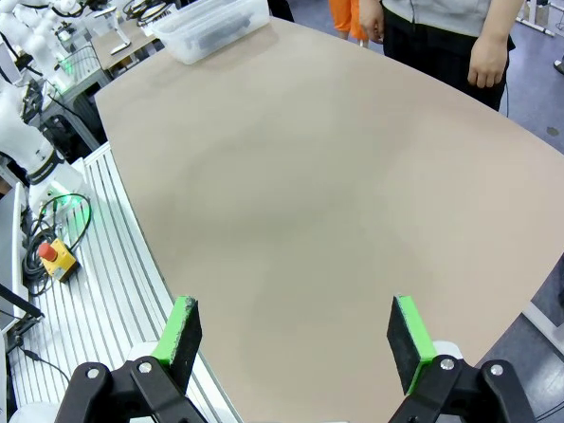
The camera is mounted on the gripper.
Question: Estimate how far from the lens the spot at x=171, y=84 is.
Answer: ~0.843 metres

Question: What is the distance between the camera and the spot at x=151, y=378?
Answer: ~0.085 metres

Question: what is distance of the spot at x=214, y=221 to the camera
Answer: ~0.515 metres

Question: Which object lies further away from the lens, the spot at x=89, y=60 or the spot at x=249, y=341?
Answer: the spot at x=89, y=60

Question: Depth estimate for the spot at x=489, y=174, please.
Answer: ~0.435 metres

